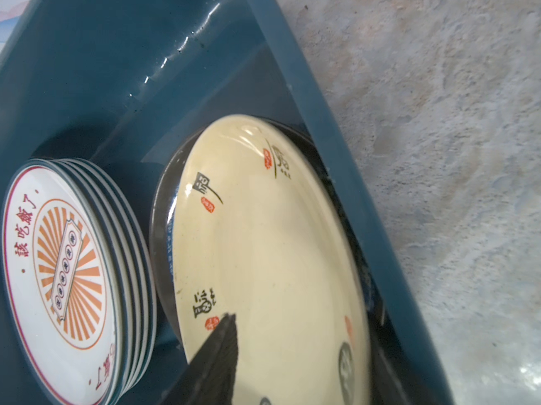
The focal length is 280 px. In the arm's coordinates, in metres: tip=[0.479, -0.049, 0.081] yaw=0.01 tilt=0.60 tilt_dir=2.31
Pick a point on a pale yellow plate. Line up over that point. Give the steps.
Pale yellow plate: pixel (262, 254)
Going straight down, the gripper lands at: (356, 267)
Gap right in the image ≈ -0.035 m
Gap up in the image ≈ 0.013 m
Image right, in the arm's axes = (cos(yaw), sin(yaw)) = (cos(0.01), sin(0.01)) = (1.000, 0.010)
Image up, in the arm's axes = (-sin(yaw), cos(yaw)) = (-0.010, 1.000)
Move = gap right × image right + gap up × image up = -0.035 × (1.000, 0.010) + 0.013 × (-0.010, 1.000) = (-0.035, 0.013) m
New position = tip + move = (0.479, -0.049) + (-0.035, 0.013) = (0.444, -0.036) m
Distance to move = √((-0.035)² + 0.013²) = 0.037 m
Lined up already (within 0.02 m)? 0.037 ≥ 0.02, so no
